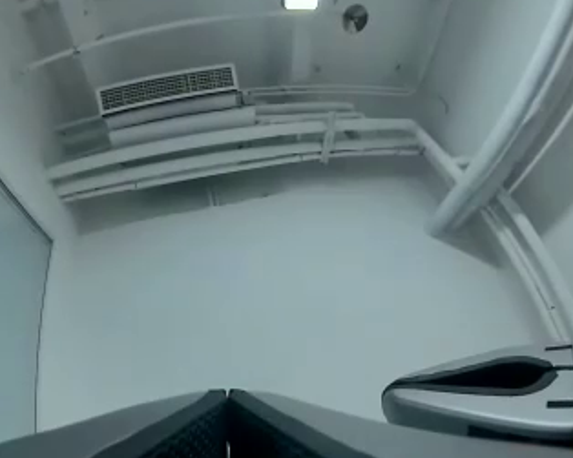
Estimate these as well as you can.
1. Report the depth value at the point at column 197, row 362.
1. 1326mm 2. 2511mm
1
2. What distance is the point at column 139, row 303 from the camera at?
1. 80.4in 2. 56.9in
2
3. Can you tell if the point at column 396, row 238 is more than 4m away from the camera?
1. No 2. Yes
1
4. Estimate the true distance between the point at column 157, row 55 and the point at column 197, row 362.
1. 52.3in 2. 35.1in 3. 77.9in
3
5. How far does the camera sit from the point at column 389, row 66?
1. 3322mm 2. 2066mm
2
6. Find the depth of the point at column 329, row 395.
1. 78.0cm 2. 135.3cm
2
